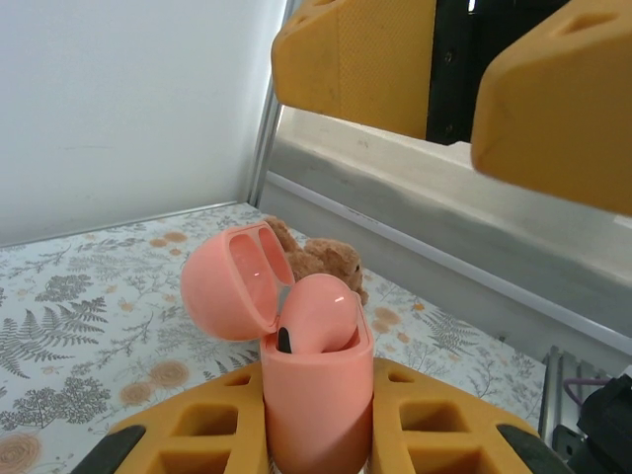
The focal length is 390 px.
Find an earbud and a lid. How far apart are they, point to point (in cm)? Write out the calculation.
Earbud: at (319, 313), depth ≈ 7.1 cm
Lid: at (235, 276), depth ≈ 6.8 cm
Gap across the image ≈ 1.6 cm
Depth gap = 7.1 − 6.8 = 0.3 cm
Total distance = √(gap across the image² + depth gap²) = √(1.6² + 0.3²) = 1.6 cm
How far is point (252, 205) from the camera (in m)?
0.989
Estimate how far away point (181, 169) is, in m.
0.822
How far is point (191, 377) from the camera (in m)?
0.430
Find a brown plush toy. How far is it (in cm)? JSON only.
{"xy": [323, 256], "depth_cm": 60.4}
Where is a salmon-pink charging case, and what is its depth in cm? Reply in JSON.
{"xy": [319, 390], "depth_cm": 6.4}
